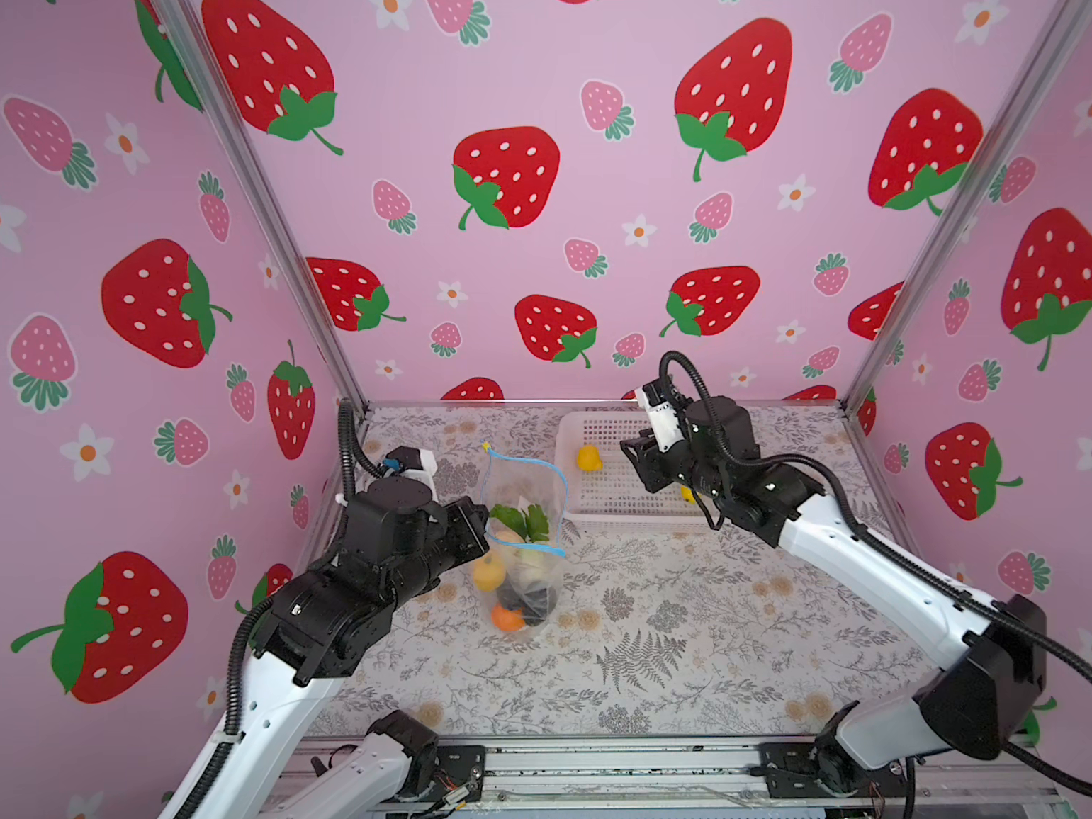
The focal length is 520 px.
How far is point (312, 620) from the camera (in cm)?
41.6
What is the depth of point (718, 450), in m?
0.562
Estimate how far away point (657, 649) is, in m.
0.875
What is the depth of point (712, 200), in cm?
91.9
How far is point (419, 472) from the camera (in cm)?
58.3
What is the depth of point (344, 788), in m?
0.555
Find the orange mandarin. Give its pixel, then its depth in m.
(508, 620), 0.852 m
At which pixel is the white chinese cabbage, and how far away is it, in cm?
(525, 568), 87.6 cm
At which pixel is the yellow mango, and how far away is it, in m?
(487, 576), 0.851 m
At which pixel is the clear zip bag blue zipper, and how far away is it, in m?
(531, 503), 0.850 m
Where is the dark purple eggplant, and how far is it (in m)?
(535, 602), 0.805 m
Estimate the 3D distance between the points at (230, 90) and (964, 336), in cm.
126.9
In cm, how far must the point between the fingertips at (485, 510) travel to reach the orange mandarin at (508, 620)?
27.4
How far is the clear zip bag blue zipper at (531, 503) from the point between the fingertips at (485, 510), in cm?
18.8
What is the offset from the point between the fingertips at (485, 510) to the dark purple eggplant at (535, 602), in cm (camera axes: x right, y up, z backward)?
5.3, -15.8, -13.7
